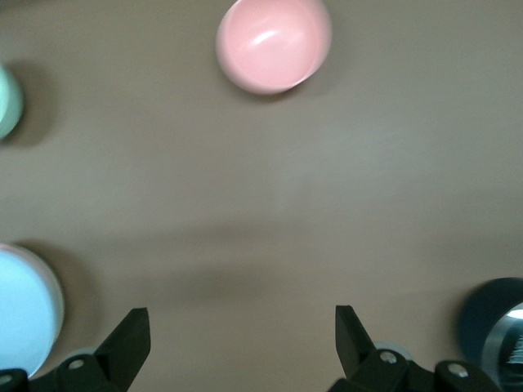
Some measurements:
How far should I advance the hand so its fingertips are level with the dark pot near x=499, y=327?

I'd say 7.5 inches.

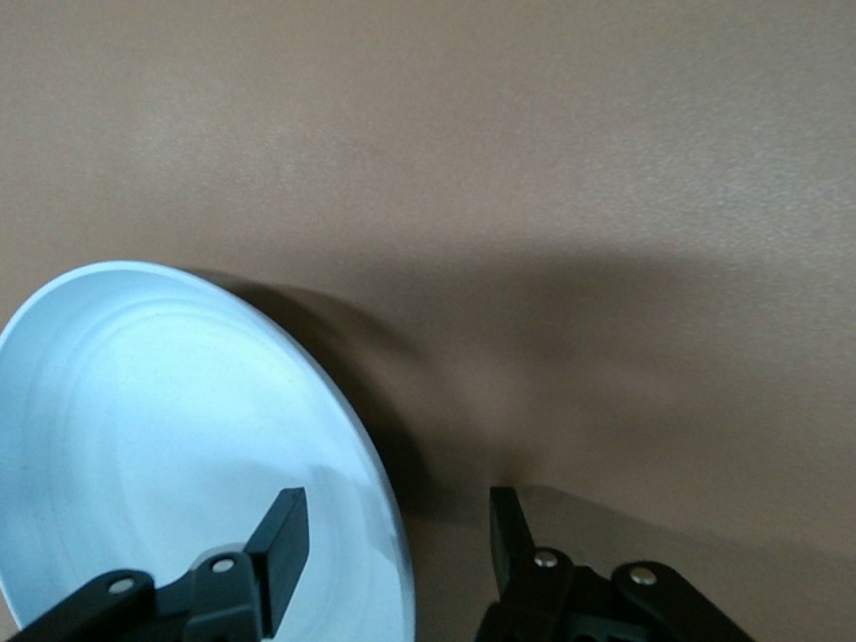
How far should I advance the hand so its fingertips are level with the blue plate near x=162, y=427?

I'd say 1.8 inches.

